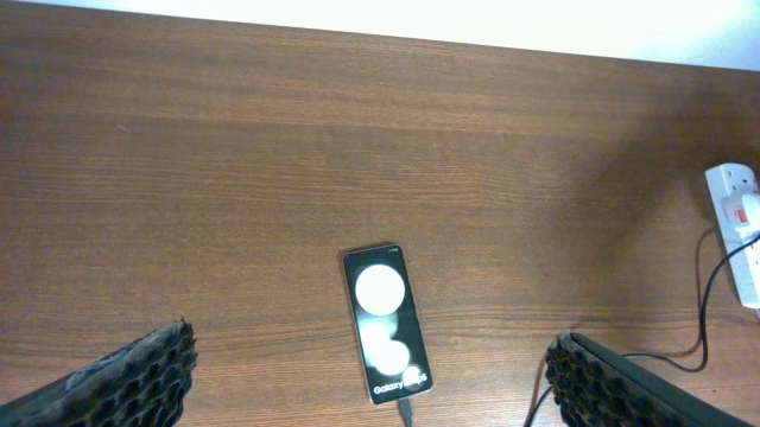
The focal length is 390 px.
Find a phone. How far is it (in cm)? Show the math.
Location: (394, 356)
Endpoints: (368, 249), (403, 398)
Span in the image = sqrt((403 - 368)**2 + (398 - 249)**2) = 153 px
True span ~ 16.7 cm
Distance = focal length * true span / span in the image = 390 * 16.7 / 153 = 42.6 cm
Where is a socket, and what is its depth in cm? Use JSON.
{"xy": [732, 182], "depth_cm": 56.0}
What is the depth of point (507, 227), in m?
0.502
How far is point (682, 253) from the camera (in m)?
0.541
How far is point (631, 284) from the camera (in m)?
0.512
